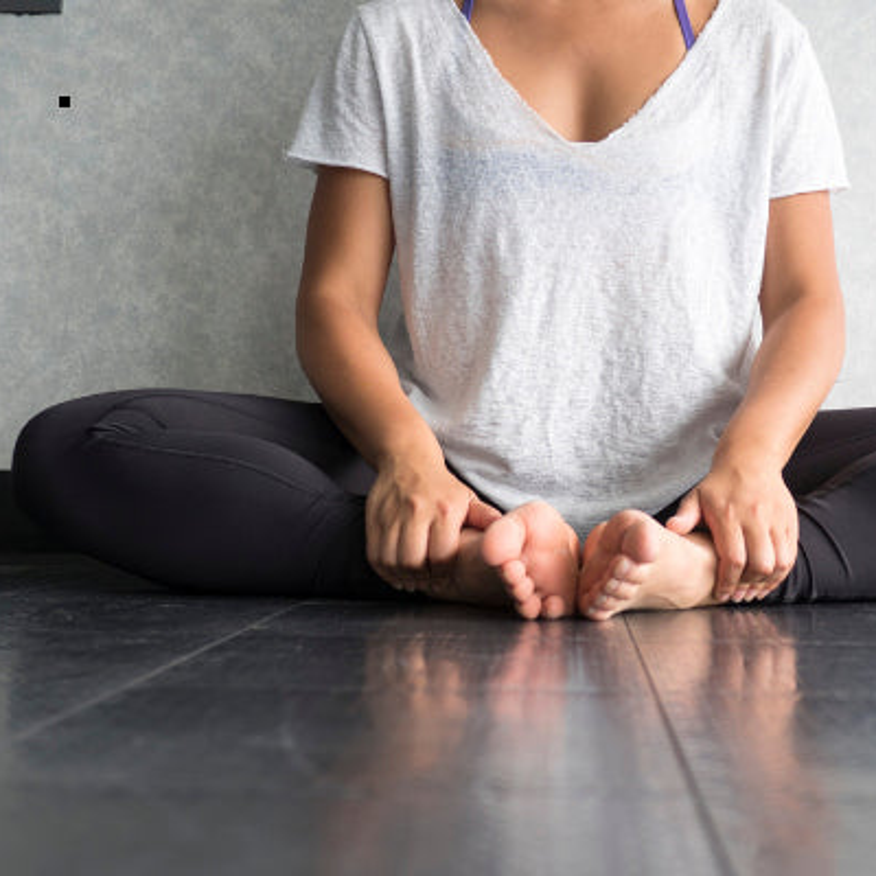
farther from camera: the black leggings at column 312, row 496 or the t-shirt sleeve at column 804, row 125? The t-shirt sleeve.
